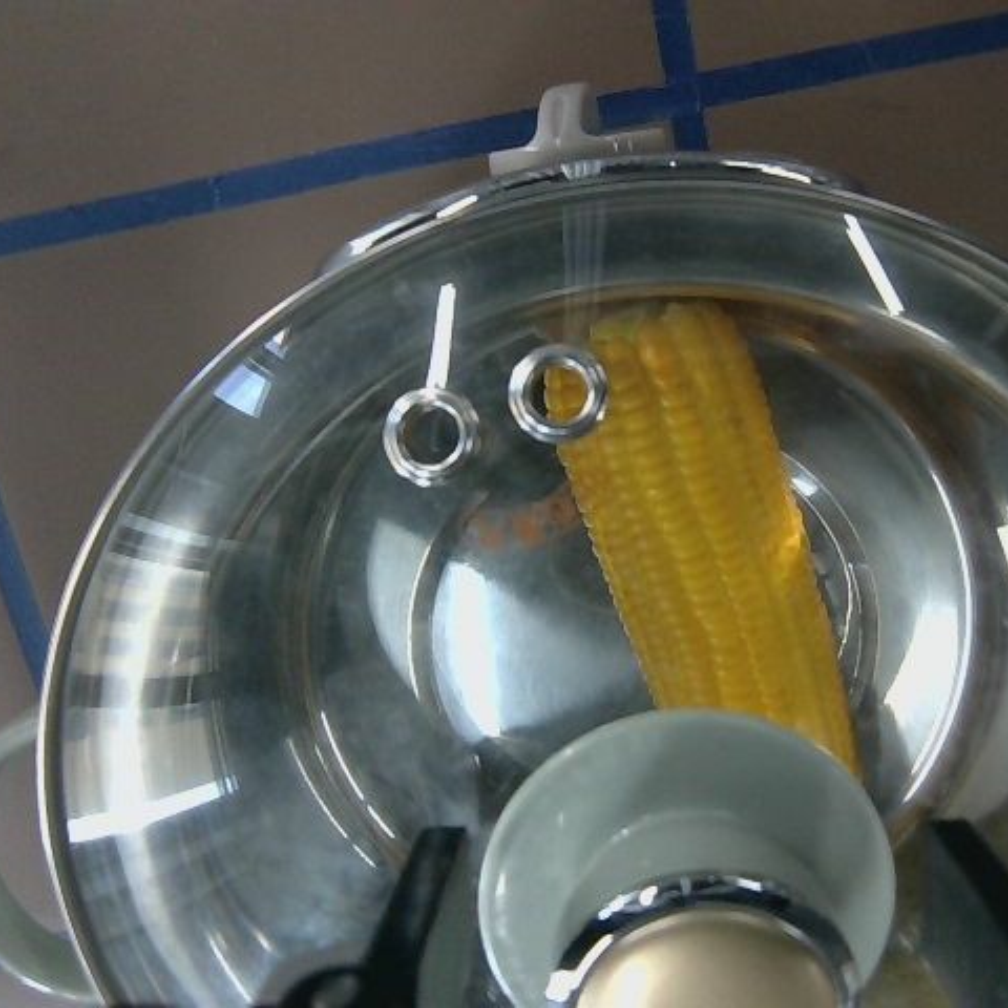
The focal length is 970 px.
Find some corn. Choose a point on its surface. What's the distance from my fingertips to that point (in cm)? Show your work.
Where the fingertips would meet: at (691, 862), depth ≈ 16.0 cm
Corn: at (706, 544), depth ≈ 22.1 cm
Forward = object depth - fingertip depth = 22.1 - 16.0 = 6.1 cm
Right of the fingertips ≈ 0.8 cm
Down from the fingertips ≈ -4.9 cm
Total distance = √(forward² + right² + down²) = √(6.1² + 0.8² + (-4.9)²) = 7.9 cm
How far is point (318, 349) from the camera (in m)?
0.18
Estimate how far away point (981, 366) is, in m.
0.19
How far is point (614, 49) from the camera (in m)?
0.28
